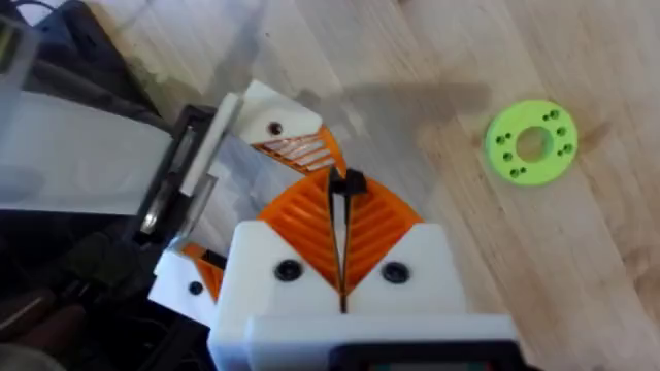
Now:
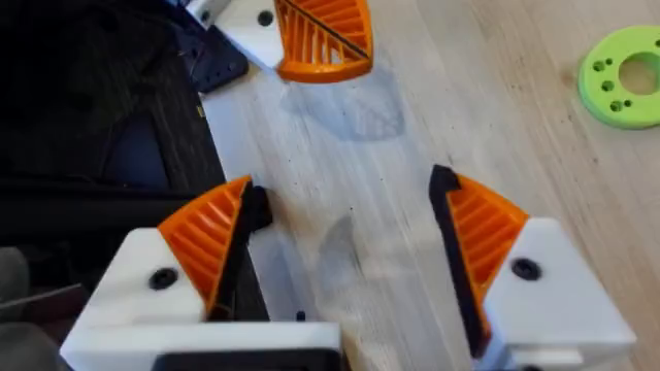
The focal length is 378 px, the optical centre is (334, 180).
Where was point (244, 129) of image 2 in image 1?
hidden
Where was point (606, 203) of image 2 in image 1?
[509, 240]
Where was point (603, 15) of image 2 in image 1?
[503, 84]
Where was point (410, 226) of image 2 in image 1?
hidden
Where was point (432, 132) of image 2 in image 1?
hidden
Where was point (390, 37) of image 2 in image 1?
[319, 115]
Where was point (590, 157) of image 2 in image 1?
[496, 207]
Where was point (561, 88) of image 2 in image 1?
[472, 152]
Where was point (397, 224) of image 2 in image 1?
hidden
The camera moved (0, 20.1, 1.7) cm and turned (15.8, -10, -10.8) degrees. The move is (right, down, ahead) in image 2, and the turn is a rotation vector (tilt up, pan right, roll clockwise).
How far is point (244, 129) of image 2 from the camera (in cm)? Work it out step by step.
In image 1: hidden, so can't triangulate
Depth ≈ 43.7 cm
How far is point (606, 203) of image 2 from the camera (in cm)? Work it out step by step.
In image 1: (509, 240)
Lens distortion: small
Without the rotation = (509, 240) rotated by (-15.8, 10, 10.8) degrees = (593, 416)
Disparity in y = 416 - 203 = 213 px
Pixels from centre = 416 - 180 = 236 px
Depth = (focal length · move down - pixels from centre · move ahead) / disparity = (378 · 20.1 - 236 · 1.7) / 213 = (7597.8 - 401.2) / 213 = 7196.6 / 213 = 33.8 cm
